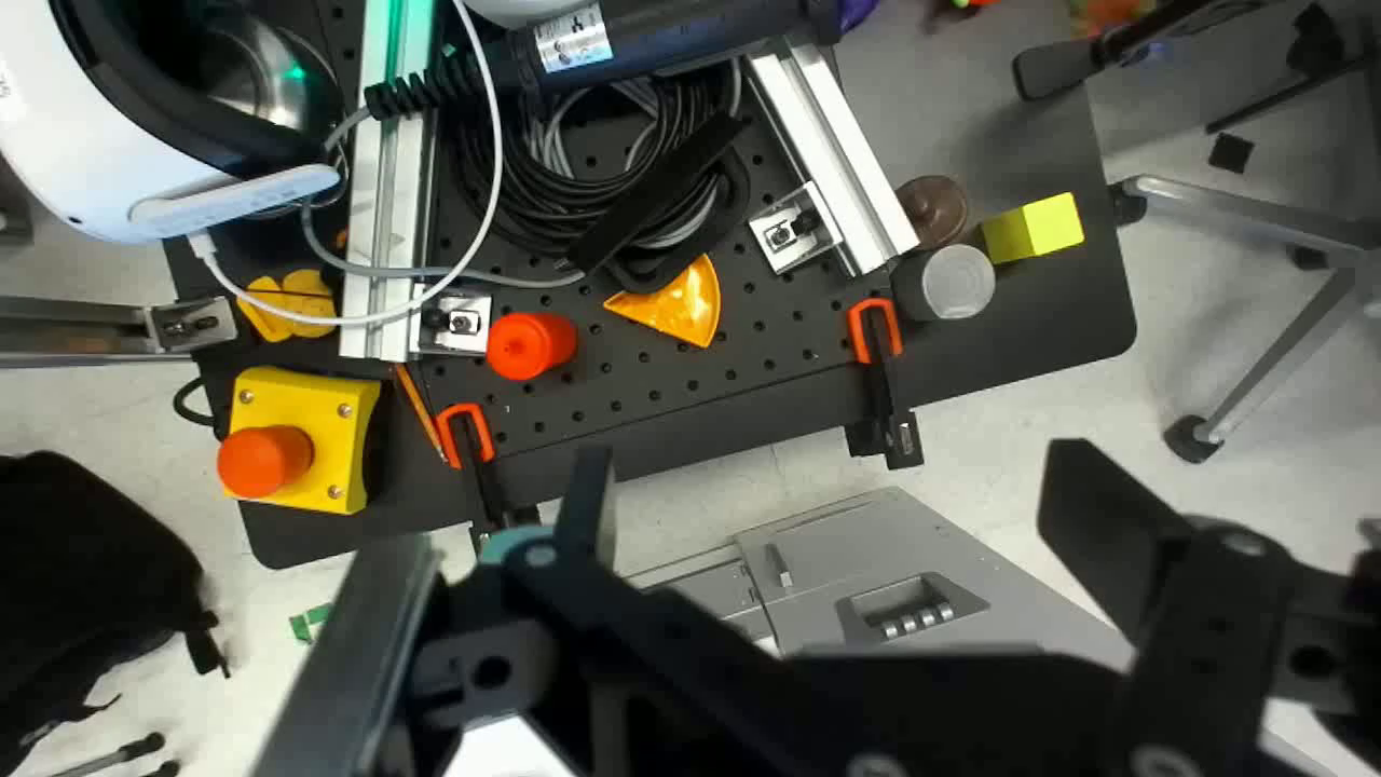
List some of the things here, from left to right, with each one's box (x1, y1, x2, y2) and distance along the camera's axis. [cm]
- black backpack: [0, 452, 229, 775], 109.2 cm
- white VR headset: [0, 0, 341, 243], 35.4 cm
- red plastic cap: [217, 426, 313, 500], 41.4 cm
- yellow emergency stop box: [230, 367, 381, 515], 45.9 cm
- red plastic cap: [487, 313, 577, 381], 44.2 cm
- orange plastic wedge: [603, 255, 722, 349], 49.3 cm
- brown round object: [897, 176, 969, 250], 48.4 cm
- yellow cube: [981, 192, 1084, 264], 47.6 cm

